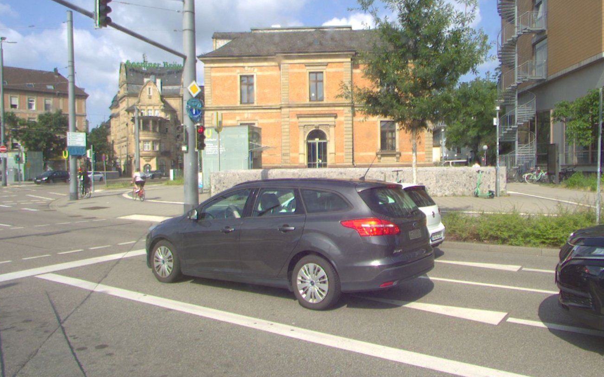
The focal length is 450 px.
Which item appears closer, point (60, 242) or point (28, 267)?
point (28, 267)

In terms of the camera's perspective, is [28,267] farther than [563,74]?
No

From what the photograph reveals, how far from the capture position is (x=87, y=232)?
1297cm

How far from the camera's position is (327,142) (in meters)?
38.9

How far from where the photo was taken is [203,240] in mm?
6255

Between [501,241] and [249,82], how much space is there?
3390cm

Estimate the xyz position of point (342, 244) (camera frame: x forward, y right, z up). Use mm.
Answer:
(4996, 449, -592)

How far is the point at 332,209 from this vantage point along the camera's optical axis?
5.91 metres

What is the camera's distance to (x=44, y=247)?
33.5 ft

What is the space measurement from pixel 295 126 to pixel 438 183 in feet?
66.2

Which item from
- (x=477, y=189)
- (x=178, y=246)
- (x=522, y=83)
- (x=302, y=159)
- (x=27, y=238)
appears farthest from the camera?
(x=302, y=159)

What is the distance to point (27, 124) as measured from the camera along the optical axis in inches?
3172

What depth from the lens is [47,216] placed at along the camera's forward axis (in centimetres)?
1833

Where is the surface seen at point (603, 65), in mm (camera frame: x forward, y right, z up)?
(26417, 18393, 7204)

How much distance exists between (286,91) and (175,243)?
110 feet

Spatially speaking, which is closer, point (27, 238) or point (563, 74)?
point (27, 238)

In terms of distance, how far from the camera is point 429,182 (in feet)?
68.6

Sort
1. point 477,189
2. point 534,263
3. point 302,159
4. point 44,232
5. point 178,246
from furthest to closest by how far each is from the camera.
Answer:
point 302,159 → point 477,189 → point 44,232 → point 534,263 → point 178,246

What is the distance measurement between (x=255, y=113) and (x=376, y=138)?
10.8m

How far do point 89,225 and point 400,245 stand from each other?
40.7 ft

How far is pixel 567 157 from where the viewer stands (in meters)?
31.3

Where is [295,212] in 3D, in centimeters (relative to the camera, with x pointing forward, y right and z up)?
(558, -8, -28)

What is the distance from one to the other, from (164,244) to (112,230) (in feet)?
24.9
